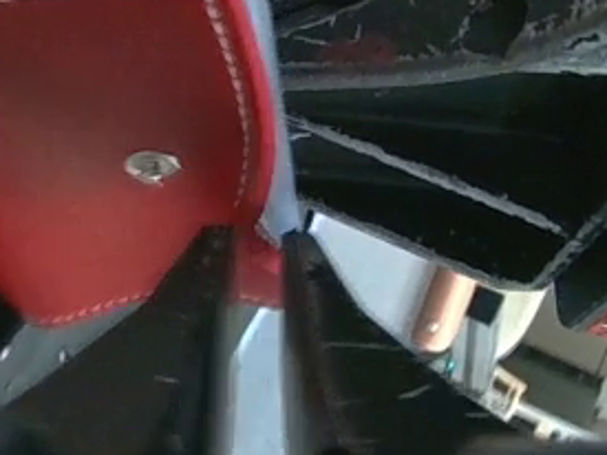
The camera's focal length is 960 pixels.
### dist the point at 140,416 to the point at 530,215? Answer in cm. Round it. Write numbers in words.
eight centimetres

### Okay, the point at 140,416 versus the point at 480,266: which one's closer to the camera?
the point at 140,416

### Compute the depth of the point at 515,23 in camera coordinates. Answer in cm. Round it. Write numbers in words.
eleven centimetres

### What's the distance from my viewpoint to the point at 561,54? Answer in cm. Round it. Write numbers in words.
ten centimetres

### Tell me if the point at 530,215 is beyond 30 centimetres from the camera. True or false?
false

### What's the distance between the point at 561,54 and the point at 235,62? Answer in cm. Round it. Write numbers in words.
four centimetres

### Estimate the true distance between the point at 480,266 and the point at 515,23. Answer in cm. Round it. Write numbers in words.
six centimetres

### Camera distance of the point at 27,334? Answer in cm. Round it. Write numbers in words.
twenty-one centimetres

